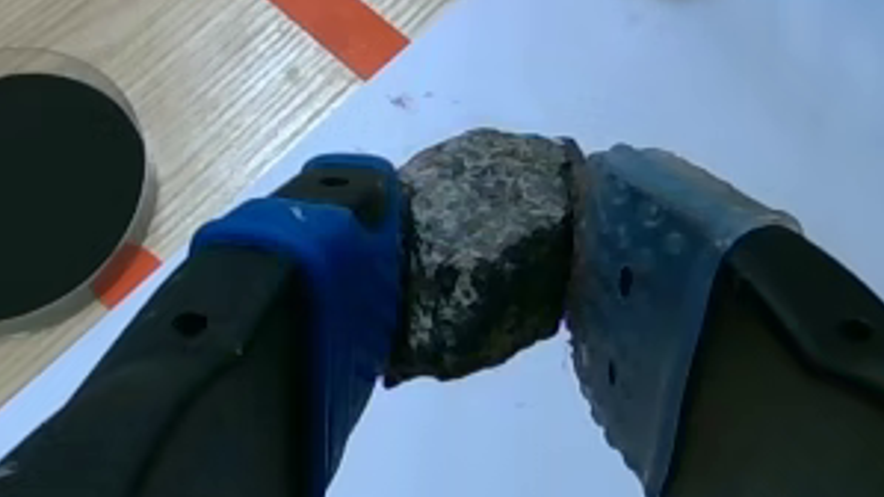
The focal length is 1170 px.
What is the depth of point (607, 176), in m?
0.133
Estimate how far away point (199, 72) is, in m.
0.352
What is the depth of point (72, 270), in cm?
32.2
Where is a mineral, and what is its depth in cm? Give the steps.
Pixel: (483, 241)
Edges: (478, 370), (492, 128)
Span in the image = √((492 − 478)² + (370 − 128)²) = 242 px
Real span ≈ 3.0 cm
Depth = focal length × real span / span in the image = 1170 × 3.0 / 242 = 14.5 cm
